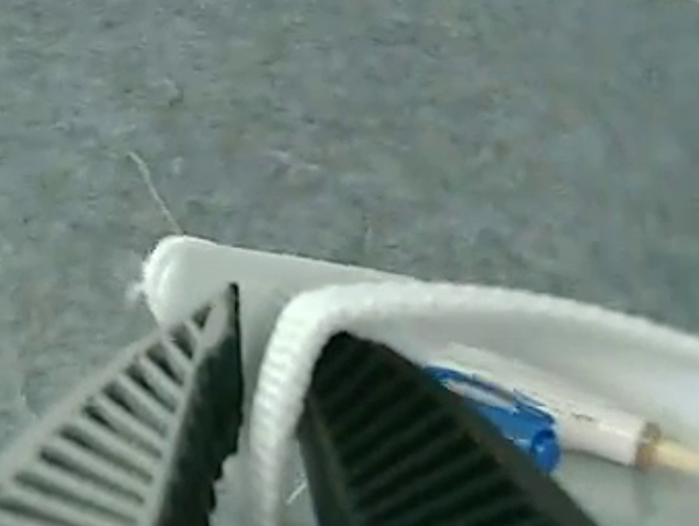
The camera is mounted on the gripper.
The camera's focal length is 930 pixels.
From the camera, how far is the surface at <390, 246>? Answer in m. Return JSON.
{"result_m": 0.363}
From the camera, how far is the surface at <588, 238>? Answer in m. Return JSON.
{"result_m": 0.375}
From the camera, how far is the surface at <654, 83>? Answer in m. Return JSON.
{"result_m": 0.429}
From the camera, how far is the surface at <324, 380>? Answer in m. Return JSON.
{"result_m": 0.116}
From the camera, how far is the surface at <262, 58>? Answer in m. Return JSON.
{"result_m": 0.410}
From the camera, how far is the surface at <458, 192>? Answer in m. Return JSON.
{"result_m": 0.380}
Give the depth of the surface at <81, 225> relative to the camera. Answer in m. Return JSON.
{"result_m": 0.352}
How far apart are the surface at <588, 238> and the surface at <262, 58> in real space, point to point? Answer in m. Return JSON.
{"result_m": 0.161}
